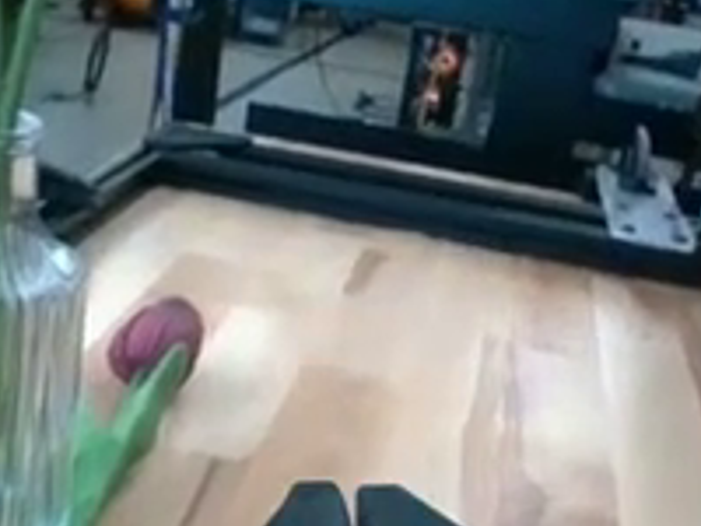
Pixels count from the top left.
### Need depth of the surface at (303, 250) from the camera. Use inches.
I'd estimate 25.4 inches.

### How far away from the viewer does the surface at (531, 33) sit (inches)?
It's about 40.7 inches away.

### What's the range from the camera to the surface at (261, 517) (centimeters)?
Roughly 37.1 centimeters from the viewpoint.

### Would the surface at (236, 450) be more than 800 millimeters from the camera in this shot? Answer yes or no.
No

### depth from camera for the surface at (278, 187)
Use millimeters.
I'd estimate 722 millimeters.

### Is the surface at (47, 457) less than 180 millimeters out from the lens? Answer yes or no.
No

